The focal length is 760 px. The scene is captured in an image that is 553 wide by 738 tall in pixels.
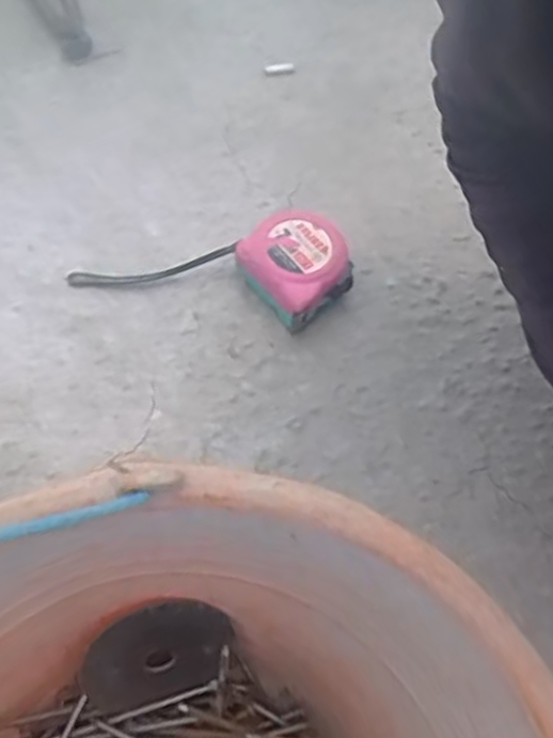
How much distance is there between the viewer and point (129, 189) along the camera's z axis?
0.648 m

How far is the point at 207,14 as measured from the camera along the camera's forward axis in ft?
2.579

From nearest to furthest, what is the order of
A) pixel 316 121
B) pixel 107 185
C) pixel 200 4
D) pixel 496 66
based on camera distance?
pixel 496 66, pixel 107 185, pixel 316 121, pixel 200 4

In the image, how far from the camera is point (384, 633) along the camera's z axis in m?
0.375

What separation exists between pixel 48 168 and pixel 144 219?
4.41 inches

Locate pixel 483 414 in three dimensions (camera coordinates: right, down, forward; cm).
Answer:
(15.2, 3.2, 57.8)

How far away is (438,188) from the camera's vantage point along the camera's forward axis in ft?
2.211

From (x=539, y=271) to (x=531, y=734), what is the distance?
239 millimetres

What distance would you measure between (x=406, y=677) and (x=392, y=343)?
0.280 m

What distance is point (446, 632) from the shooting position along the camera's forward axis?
33.9cm

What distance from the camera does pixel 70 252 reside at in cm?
60.9

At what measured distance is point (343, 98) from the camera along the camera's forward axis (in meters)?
0.730

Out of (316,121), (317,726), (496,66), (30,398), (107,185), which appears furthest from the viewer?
(316,121)

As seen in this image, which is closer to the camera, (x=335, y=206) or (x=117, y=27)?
(x=335, y=206)

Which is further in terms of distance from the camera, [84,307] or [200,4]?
[200,4]

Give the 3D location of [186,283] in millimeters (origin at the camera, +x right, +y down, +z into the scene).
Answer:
(-73, -70, 606)

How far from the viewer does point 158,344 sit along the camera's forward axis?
57.7 centimetres

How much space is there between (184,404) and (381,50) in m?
0.448

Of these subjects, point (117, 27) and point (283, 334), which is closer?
point (283, 334)

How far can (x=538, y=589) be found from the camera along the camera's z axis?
1.713 ft

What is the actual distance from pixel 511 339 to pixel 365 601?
0.989 ft

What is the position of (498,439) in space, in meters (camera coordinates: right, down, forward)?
(0.160, 0.049, 0.569)

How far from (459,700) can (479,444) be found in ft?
0.826
